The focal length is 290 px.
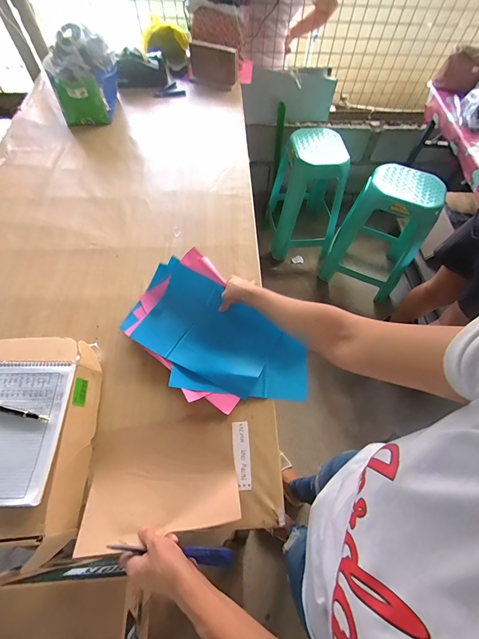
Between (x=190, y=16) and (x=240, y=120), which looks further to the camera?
(x=190, y=16)

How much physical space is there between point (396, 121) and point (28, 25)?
2122 mm

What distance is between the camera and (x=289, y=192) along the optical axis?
5.650ft

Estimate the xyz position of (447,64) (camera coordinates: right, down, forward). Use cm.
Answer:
(113.0, -138.7, 158.1)

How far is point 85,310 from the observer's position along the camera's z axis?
27.25 inches

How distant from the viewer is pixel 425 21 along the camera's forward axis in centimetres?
144.2

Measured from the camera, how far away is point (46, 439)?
18.48 inches

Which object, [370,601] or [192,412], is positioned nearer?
[370,601]

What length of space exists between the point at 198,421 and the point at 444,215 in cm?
201.9

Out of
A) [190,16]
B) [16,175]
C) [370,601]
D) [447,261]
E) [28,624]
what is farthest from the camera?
[190,16]

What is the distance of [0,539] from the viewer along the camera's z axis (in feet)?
1.369

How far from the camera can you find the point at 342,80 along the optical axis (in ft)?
5.640

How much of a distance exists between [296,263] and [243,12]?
4.292 feet

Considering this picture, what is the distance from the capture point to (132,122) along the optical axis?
1.160 metres

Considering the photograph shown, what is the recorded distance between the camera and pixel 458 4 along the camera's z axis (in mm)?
1363

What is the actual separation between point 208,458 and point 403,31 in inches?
85.08

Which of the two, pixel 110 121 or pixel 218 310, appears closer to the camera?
pixel 218 310

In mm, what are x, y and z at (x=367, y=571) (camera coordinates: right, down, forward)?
(93, 183, 211)

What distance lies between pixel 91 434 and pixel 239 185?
80.9 cm

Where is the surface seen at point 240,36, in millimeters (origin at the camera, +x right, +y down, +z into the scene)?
(3, -1359, 1393)

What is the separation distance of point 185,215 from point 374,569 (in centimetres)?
84.3

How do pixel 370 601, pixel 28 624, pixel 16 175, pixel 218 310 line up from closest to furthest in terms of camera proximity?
pixel 370 601
pixel 218 310
pixel 28 624
pixel 16 175

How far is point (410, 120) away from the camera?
1934mm
